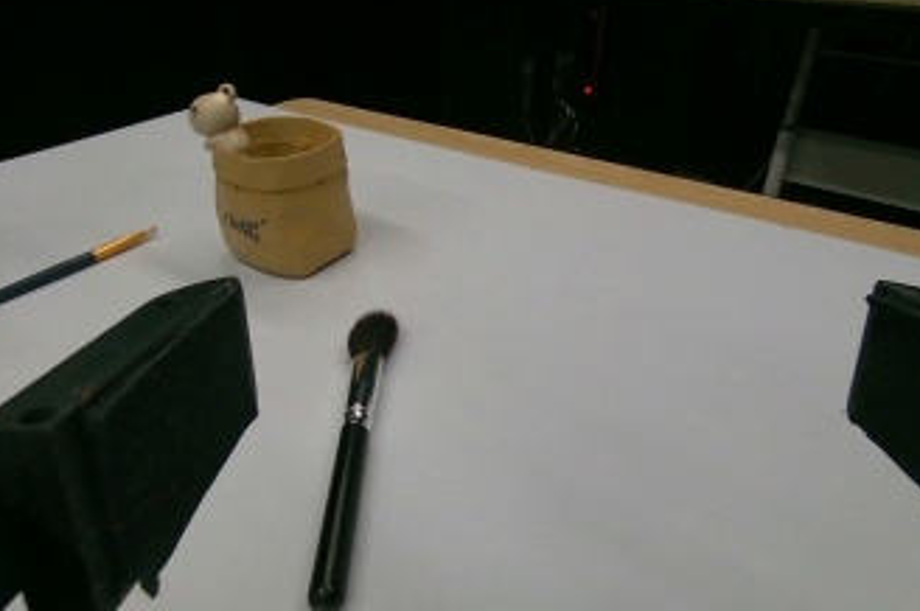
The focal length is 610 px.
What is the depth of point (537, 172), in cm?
50.2
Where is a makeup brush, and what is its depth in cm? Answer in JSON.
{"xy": [354, 455], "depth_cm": 23.2}
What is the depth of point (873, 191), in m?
1.528
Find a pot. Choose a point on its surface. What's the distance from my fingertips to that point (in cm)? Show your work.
Where the fingertips would meet: pixel (543, 310), depth ≈ 11.2 cm
Pot: pixel (281, 191), depth ≈ 33.4 cm
Forward = object depth - fingertip depth = 33.4 - 11.2 = 22.2 cm
Right of the fingertips ≈ -12.6 cm
Down from the fingertips ≈ -5.2 cm
Total distance = √(forward² + right² + down²) = √(22.2² + (-12.6)² + (-5.2)²) = 26.1 cm
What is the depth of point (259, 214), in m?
0.341
